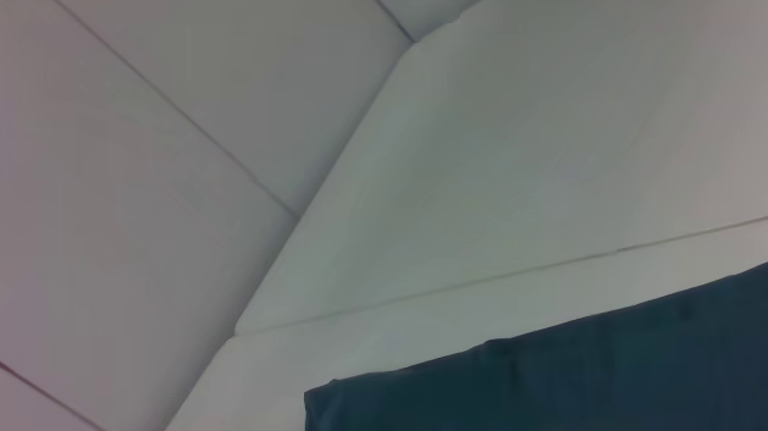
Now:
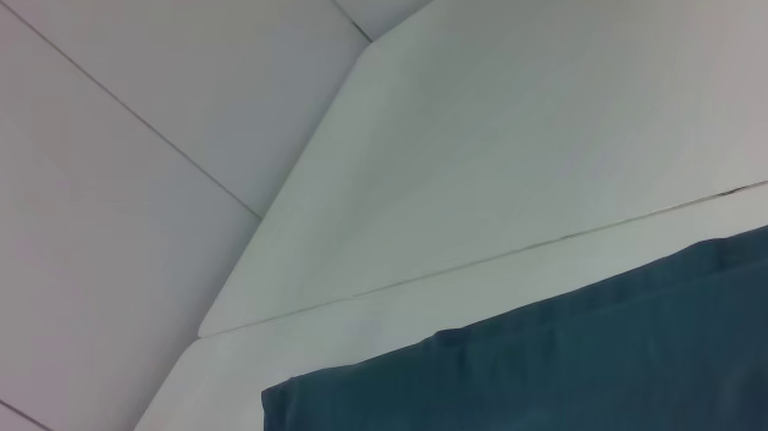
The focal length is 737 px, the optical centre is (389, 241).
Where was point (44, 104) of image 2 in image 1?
[91, 98]
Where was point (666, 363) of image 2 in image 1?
[735, 386]
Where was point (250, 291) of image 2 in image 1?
[289, 290]
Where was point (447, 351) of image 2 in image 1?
[497, 361]
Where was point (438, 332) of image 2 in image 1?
[489, 341]
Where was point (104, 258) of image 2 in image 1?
[145, 252]
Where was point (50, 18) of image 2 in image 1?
[99, 13]
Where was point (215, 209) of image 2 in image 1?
[254, 206]
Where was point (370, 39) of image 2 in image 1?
[413, 40]
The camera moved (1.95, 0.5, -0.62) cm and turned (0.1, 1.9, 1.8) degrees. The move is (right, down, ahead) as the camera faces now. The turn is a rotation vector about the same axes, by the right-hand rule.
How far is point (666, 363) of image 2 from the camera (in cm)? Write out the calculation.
In image 1: (735, 386)
Lens distortion: small
Without the rotation = (735, 386) rotated by (-0.1, -1.9, -1.8) degrees = (710, 375)
Parallax in x = 710 - 666 = 44 px
Pixels from centre = 710 - 389 = 321 px
Depth = (focal length * move right - pixels from centre * move ahead) / parallax = (737 * 1.95 - 321 * (-0.62)) / 44 = (1437.15 - (-199.02)) / 44 = 1636.17 / 44 = 37.2 cm
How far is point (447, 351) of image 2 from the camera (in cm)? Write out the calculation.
In image 1: (497, 361)
Lens distortion: small
Without the rotation = (497, 361) rotated by (-0.1, -1.9, -1.8) degrees = (476, 359)
Parallax in x = 476 - 447 = 29 px
Pixels from centre = 476 - 389 = 87 px
Depth = (focal length * move right - pixels from centre * move ahead) / parallax = (737 * 1.95 - 87 * (-0.62)) / 29 = (1437.15 - (-53.94)) / 29 = 1491.09 / 29 = 51.4 cm
